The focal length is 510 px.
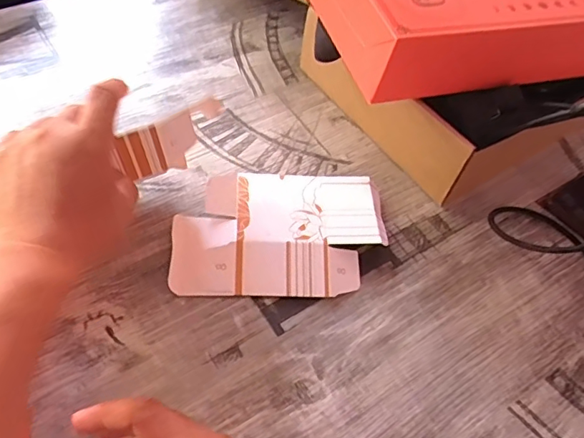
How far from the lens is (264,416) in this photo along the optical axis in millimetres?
393

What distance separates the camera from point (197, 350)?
1.372 ft

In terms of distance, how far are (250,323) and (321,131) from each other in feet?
0.82

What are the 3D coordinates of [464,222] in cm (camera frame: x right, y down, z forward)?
(17.8, 0.4, 53.7)

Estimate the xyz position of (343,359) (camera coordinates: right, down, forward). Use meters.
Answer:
(0.043, 0.118, 0.429)

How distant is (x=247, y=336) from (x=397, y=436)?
0.14 m

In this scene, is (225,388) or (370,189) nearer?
(225,388)

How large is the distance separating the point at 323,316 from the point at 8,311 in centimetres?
26.0

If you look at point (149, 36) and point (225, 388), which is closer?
point (225, 388)

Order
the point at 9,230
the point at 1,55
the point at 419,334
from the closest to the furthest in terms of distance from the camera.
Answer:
the point at 9,230, the point at 419,334, the point at 1,55

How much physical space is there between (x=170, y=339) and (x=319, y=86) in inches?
14.19

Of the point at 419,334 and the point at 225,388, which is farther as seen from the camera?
the point at 419,334

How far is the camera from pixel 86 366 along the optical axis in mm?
400

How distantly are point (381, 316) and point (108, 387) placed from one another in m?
0.24

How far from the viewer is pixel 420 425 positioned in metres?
0.41

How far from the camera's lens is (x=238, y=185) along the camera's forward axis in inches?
20.10

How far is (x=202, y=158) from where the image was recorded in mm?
544

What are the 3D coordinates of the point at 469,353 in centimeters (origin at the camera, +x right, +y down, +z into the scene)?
(15.4, 11.7, 44.8)

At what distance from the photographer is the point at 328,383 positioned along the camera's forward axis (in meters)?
0.41

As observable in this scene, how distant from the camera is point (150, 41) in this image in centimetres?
64.5

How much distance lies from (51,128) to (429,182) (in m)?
0.36

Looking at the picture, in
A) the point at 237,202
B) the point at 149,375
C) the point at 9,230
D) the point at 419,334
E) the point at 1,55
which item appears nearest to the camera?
the point at 9,230

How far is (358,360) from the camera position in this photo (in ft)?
1.41
